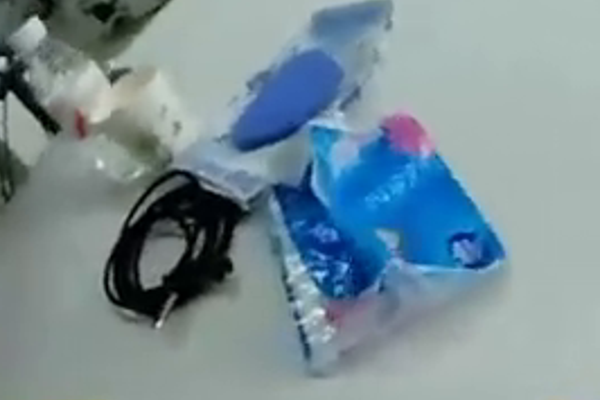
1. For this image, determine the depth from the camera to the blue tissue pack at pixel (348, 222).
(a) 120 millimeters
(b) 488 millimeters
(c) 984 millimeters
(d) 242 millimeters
(d)
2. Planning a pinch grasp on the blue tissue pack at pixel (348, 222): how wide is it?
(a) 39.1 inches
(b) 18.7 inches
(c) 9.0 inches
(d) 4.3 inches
(d)
